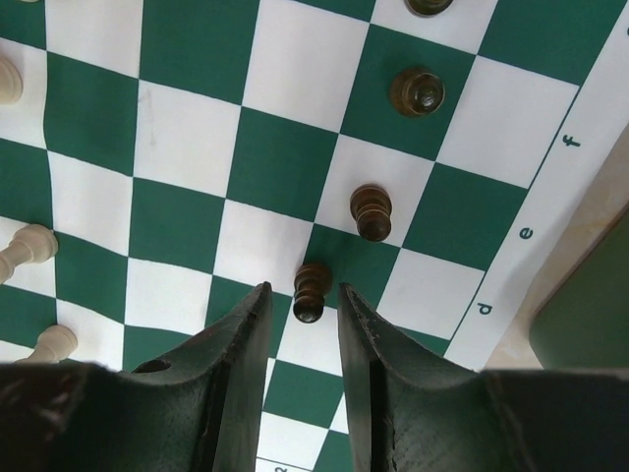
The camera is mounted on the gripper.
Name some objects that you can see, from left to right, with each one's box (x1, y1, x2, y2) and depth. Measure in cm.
green and white chessboard: [0, 0, 629, 472]; 14.9 cm
beige wooden chess piece: [0, 224, 58, 284]; 16.1 cm
beige wooden chess piece: [16, 324, 78, 363]; 18.5 cm
brown wooden chess piece: [293, 264, 332, 324]; 15.2 cm
brown wooden chess piece: [350, 184, 392, 242]; 13.2 cm
brown wooden chess piece: [389, 67, 445, 117]; 11.0 cm
dark green object: [530, 211, 629, 368]; 13.7 cm

